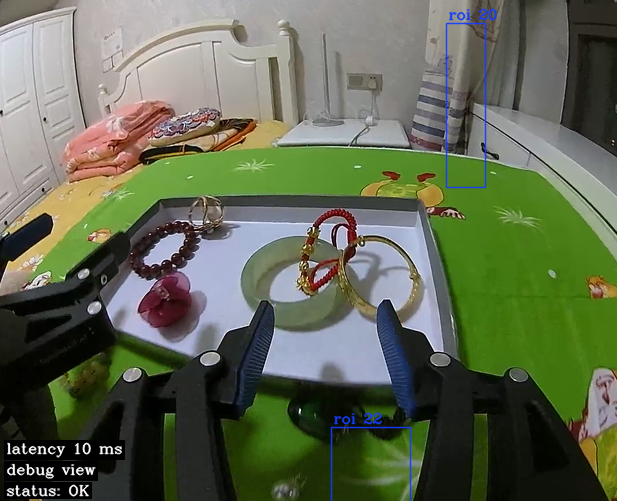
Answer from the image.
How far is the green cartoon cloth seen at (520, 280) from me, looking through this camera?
181 millimeters
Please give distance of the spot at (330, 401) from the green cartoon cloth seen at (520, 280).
186 millimeters
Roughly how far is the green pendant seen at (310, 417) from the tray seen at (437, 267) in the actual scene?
126 millimeters
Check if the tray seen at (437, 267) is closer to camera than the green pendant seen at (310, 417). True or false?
false
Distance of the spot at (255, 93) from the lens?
1253 millimeters
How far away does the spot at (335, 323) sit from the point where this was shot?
177 millimeters
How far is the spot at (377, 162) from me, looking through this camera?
385 millimeters
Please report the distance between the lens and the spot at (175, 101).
1343 millimeters
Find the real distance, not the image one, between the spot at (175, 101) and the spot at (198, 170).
1348 millimeters
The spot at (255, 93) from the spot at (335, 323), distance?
1426 millimeters
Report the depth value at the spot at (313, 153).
428 millimeters
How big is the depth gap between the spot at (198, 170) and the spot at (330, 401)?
304 millimeters
